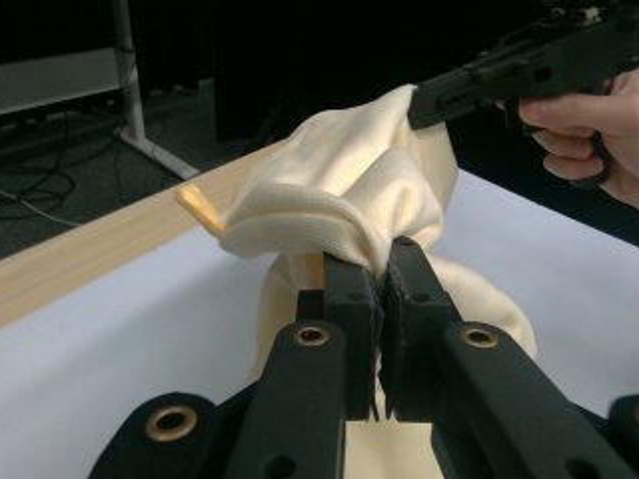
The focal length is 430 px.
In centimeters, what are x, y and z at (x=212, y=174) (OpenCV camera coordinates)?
(-13.5, -8.3, 55.1)

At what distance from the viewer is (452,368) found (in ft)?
0.22

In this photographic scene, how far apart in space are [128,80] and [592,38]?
173.4cm

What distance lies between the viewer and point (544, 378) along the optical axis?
61mm

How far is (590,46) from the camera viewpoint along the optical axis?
0.756 feet

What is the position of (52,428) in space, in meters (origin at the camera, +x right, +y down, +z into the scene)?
(-0.166, 0.117, 0.270)

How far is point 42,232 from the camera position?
4.583 ft

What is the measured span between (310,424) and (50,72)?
179.9 cm

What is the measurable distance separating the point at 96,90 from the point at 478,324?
186.6 cm

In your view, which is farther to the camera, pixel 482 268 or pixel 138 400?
pixel 482 268

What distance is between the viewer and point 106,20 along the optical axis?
1527 mm

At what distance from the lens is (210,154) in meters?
1.79

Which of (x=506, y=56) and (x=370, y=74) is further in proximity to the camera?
(x=370, y=74)

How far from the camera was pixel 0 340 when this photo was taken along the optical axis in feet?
1.02

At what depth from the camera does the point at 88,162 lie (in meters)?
1.70

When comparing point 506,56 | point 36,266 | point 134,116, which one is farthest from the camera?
point 134,116

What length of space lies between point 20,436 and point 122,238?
0.21 m

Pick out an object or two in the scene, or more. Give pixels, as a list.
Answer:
- sweatshirt (344, 200)
